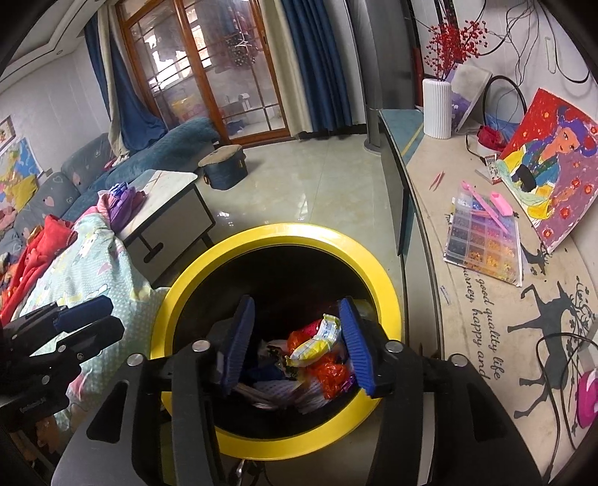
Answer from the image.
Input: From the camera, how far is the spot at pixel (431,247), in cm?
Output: I'd say 31.6 centimeters.
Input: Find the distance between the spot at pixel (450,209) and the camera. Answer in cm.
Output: The spot at pixel (450,209) sits about 35.9 centimeters away.
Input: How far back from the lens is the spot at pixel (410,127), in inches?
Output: It's roughly 26.3 inches from the lens.
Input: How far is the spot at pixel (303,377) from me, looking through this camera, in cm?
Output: Depth: 33.2 centimeters.
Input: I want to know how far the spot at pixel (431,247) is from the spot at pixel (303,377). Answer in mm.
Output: ~293 millimeters
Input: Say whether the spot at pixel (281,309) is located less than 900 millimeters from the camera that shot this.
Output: Yes.
